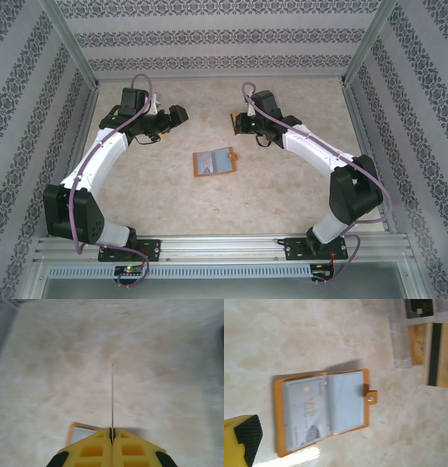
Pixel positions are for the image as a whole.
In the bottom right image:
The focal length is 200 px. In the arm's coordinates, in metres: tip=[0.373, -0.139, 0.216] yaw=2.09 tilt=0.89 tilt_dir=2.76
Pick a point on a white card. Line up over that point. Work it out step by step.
White card: at (305, 413)
Spot straight below the gripper: (241, 387)
Offset right in the image: about 0.079 m
Offset up in the image: about -0.042 m
Image right, in the arm's axes = (cos(yaw), sin(yaw)) = (cos(2.09), sin(2.09)) = (-0.496, 0.868)
Image up, in the arm's axes = (-sin(yaw), cos(yaw)) = (-0.868, -0.496)
Move = offset right * image right + offset up * image up = 0.079 * (-0.496, 0.868) + (-0.042) * (-0.868, -0.496) = (-0.003, 0.089) m
Target = tip + move = (0.373, -0.139) + (-0.003, 0.089) = (0.370, -0.050) m
Length of the move = sqrt((-0.003)^2 + 0.089^2) = 0.089 m
Lined up before the move (within 0.02 m)? 0.089 >= 0.02, so no
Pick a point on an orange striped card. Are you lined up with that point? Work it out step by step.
Orange striped card: at (447, 357)
Spot straight below the gripper: (241, 387)
Offset right in the image: about 0.194 m
Offset up in the image: about 0.038 m
Image right, in the arm's axes = (cos(yaw), sin(yaw)) = (cos(2.09), sin(2.09)) = (-0.496, 0.868)
Image up, in the arm's axes = (-sin(yaw), cos(yaw)) = (-0.868, -0.496)
Move = offset right * image right + offset up * image up = 0.194 * (-0.496, 0.868) + 0.038 * (-0.868, -0.496) = (-0.129, 0.150) m
Target = tip + move = (0.373, -0.139) + (-0.129, 0.150) = (0.244, 0.011) m
Length of the move = sqrt((-0.129)^2 + 0.150^2) = 0.198 m
Lined up (within 0.02 m)? 0.198 >= 0.02, so no
